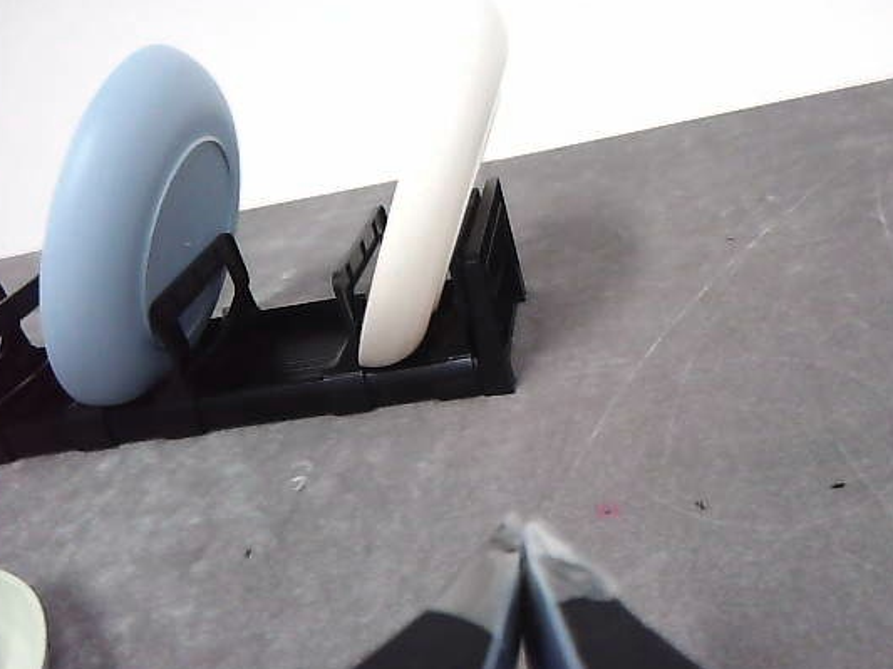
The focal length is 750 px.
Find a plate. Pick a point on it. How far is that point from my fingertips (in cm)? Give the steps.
Where the fingertips would meet: at (523, 540), depth ≈ 13.4 cm
Plate: at (148, 186), depth ≈ 36.0 cm
Forward = object depth - fingertip depth = 36.0 - 13.4 = 22.6 cm
Right of the fingertips ≈ -17.8 cm
Down from the fingertips ≈ -12.4 cm
Total distance = sqrt(forward^2 + right^2 + down^2) = sqrt(22.6^2 + (-17.8)^2 + (-12.4)^2) = 31.3 cm
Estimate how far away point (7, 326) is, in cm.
45.7
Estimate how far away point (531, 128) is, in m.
0.742
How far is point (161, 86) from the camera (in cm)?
36.5
